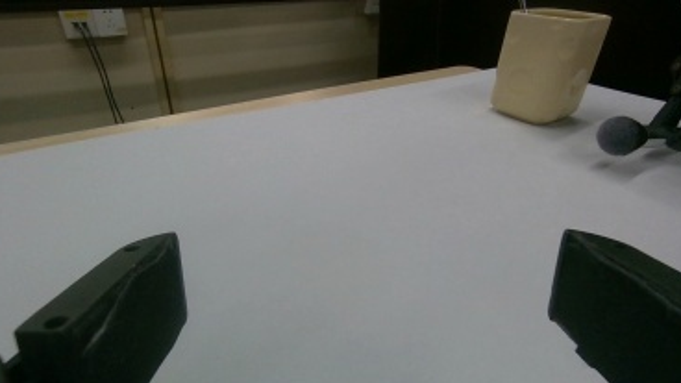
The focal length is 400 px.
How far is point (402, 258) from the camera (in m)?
0.252
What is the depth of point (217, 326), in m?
0.202
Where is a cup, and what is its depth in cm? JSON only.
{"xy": [554, 37], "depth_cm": 39.8}
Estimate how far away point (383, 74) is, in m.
1.507
